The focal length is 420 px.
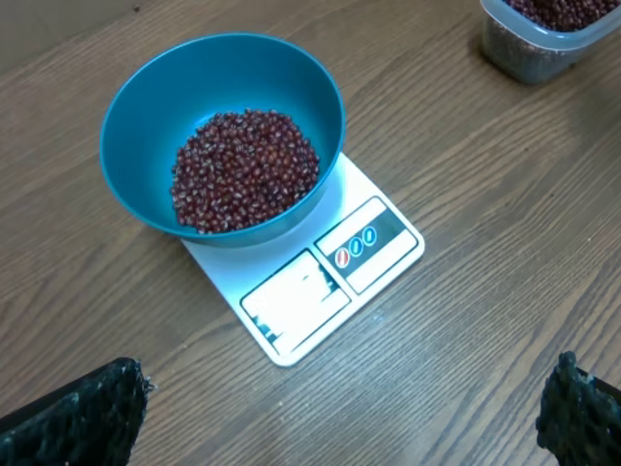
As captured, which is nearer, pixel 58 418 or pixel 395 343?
pixel 58 418

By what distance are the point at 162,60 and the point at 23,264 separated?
0.215m

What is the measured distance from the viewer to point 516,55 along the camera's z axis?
37.4cm

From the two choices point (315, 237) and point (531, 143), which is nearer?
point (315, 237)

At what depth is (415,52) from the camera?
437 millimetres

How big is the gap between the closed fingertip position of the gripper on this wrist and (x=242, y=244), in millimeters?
202

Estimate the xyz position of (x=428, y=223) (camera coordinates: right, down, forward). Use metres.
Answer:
(0.103, -0.008, 0.358)

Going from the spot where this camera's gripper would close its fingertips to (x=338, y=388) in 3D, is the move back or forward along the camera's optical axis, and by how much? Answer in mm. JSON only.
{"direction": "forward", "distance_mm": 218}

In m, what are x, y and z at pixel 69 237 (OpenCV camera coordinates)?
(-0.211, 0.004, 0.389)

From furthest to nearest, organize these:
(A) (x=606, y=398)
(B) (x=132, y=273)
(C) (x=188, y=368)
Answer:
(B) (x=132, y=273)
(C) (x=188, y=368)
(A) (x=606, y=398)

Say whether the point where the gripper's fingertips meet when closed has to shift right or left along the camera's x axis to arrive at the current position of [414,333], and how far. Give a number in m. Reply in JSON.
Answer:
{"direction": "right", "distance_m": 0.074}

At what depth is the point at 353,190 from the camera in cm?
35.3

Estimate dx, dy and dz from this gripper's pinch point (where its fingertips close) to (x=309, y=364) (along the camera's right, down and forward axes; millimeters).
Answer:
(-8, 66, 228)

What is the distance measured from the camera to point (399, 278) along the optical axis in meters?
0.341

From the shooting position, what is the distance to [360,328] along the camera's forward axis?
0.329 metres

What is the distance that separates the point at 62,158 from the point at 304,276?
0.273m

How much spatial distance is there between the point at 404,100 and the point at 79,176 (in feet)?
1.051

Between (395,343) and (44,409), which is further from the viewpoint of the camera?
(395,343)

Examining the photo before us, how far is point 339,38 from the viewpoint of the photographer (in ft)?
1.493

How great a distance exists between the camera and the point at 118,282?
0.367 metres

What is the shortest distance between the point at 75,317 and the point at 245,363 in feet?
0.481

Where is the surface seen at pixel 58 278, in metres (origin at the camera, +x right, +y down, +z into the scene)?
(-0.211, 0.039, 0.374)

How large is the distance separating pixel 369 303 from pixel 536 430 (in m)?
0.151

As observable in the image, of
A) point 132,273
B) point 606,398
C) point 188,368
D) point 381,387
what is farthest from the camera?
point 132,273

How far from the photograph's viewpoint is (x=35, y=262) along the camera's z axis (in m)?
0.382

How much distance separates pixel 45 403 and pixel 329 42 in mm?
452

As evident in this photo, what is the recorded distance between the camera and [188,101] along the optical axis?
1.165ft
